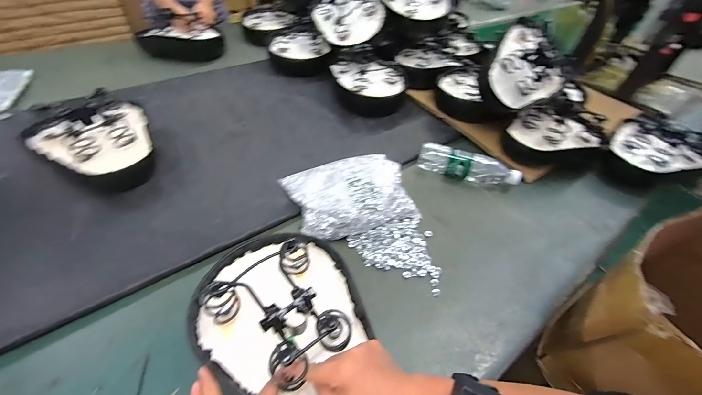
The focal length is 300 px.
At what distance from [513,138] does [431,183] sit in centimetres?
22.9

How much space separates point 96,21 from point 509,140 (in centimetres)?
221.2

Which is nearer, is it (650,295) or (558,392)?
(558,392)

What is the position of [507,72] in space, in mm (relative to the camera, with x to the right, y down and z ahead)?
(374, -297, 711)

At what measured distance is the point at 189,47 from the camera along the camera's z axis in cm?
103.3

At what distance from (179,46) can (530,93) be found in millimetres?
1108

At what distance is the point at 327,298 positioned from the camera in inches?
17.02

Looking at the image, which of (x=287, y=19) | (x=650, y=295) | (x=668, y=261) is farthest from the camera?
(x=287, y=19)

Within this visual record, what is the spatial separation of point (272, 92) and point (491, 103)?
0.61 m

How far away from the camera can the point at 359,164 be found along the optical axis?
0.66 m

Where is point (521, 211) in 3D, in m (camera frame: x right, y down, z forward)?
(0.369, 0.030, 0.648)

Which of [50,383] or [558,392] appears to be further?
[50,383]

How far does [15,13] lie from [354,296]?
220.5 cm

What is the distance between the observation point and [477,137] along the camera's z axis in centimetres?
78.8

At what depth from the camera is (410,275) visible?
0.53 m

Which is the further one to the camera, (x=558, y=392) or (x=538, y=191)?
(x=538, y=191)

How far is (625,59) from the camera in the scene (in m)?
1.12

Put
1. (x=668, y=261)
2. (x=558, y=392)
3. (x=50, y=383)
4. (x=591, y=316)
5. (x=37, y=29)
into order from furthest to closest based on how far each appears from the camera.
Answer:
1. (x=37, y=29)
2. (x=668, y=261)
3. (x=591, y=316)
4. (x=50, y=383)
5. (x=558, y=392)

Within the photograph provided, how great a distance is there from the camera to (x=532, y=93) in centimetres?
71.3

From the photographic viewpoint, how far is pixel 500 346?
461 mm

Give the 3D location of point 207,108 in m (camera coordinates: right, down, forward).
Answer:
(-0.388, -0.240, 0.810)

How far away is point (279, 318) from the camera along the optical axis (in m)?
0.33

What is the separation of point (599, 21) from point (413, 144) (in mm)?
942
